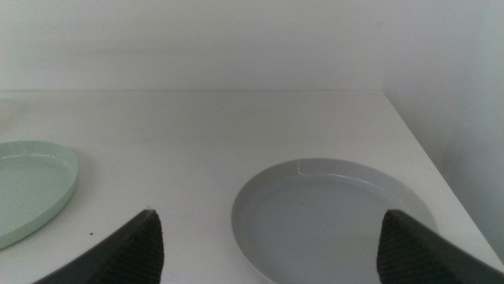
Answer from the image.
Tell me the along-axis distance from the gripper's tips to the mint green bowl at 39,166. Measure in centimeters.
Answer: Around 28.5 centimeters to go.
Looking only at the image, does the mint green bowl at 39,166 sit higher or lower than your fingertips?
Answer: In the image, the mint green bowl at 39,166 appears higher than the fingertips.
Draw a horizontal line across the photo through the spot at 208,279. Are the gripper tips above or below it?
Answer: In the photo, the gripper tips are above the spot at 208,279.
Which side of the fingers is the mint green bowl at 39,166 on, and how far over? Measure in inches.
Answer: Roughly 10.2 inches left for the mint green bowl at 39,166.
